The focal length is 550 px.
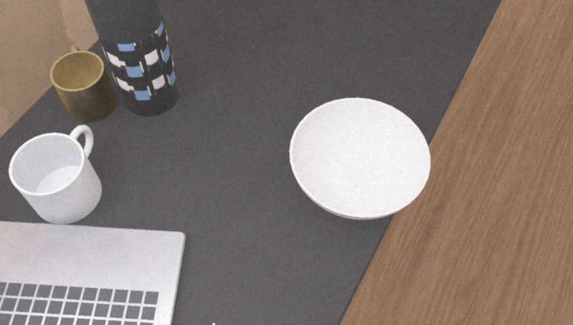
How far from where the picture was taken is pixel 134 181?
0.780 m

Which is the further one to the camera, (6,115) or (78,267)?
(6,115)

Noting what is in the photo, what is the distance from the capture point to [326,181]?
0.777 m

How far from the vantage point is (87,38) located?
3.935 feet

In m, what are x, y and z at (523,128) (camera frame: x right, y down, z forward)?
(0.768, -0.108, 1.799)

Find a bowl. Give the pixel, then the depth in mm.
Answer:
[359, 158], 799 mm

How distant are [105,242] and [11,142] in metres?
0.232

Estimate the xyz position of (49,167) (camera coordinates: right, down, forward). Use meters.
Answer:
(-0.329, 0.007, 0.771)

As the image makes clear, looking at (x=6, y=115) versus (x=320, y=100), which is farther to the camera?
(x=6, y=115)

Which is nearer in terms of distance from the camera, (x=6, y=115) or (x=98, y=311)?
(x=98, y=311)

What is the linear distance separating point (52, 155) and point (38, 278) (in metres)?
0.167

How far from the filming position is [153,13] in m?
0.697

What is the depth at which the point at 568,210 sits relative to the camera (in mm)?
1646

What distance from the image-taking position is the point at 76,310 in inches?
26.41

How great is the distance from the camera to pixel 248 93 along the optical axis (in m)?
0.863

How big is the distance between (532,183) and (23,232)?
1461mm

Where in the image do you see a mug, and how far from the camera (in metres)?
(80, 76), 0.842 metres

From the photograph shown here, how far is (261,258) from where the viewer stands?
722 millimetres

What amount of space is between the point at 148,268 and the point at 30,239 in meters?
0.162
